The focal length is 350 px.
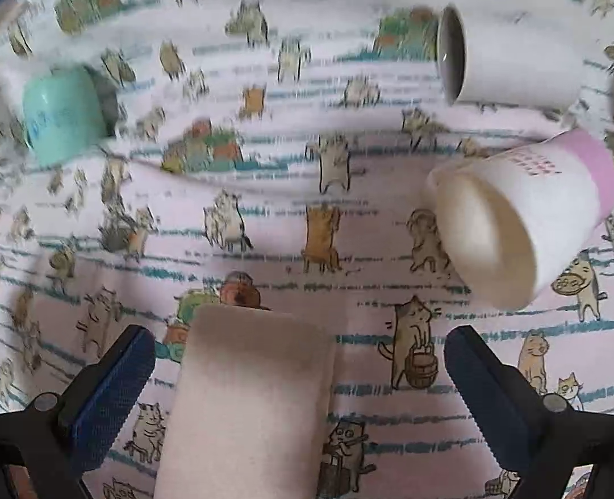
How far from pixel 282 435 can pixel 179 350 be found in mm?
110

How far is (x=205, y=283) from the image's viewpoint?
22.2cm

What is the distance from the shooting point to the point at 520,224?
128 mm

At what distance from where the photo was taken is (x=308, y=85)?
0.28 meters

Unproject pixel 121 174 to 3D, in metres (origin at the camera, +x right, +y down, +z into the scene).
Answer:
(-0.158, -0.062, 0.262)

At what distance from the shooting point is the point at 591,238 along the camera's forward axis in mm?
187

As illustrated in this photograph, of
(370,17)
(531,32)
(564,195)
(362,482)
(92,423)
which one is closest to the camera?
(92,423)

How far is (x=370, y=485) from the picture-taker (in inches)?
6.18

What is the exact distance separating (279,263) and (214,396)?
4.19 inches

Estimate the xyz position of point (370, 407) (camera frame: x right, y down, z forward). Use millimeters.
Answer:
(35, 87, 176)

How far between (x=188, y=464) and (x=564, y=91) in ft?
1.11

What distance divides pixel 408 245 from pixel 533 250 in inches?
3.47

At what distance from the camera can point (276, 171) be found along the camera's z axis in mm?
250

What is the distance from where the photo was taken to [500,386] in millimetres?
75

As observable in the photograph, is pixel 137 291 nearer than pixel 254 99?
Yes

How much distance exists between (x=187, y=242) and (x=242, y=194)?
0.05m

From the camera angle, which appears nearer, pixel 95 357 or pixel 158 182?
pixel 95 357

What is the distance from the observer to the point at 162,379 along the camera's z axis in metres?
0.20

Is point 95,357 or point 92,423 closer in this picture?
point 92,423

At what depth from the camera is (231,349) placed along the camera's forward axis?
0.14 meters

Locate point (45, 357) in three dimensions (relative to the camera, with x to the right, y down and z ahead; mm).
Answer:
(-211, 92, 216)

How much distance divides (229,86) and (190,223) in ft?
0.48

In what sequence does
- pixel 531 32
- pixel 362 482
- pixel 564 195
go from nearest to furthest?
1. pixel 564 195
2. pixel 362 482
3. pixel 531 32
